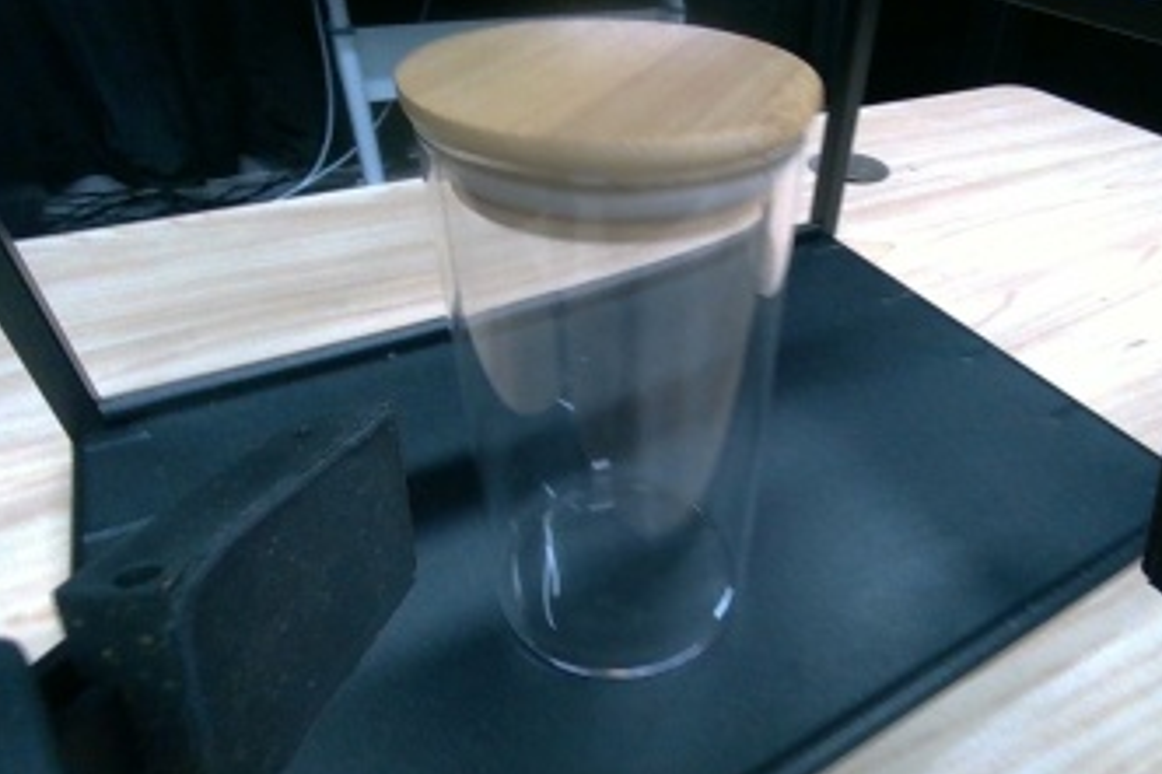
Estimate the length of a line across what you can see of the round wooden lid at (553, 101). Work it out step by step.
Actual span ≈ 6.1 cm
Edges: (404, 101), (820, 101)
Span in the image = 820 - 404 = 416 px
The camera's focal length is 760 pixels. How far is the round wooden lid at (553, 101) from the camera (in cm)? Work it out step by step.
Distance = focal length · actual span / span in the image = 760 · 6.1 / 416 = 11.1 cm
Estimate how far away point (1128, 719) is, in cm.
19.0
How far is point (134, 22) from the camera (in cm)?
157.9
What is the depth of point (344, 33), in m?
1.514
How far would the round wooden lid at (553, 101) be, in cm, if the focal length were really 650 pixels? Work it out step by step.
Distance = focal length · actual span / span in the image = 650 · 6.1 / 416 = 9.5 cm
